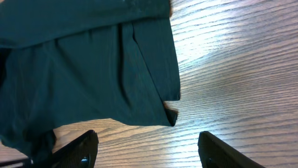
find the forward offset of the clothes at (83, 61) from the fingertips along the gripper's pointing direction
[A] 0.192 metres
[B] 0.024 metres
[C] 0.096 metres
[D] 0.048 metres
[A]
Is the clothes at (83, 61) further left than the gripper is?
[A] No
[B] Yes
[B]
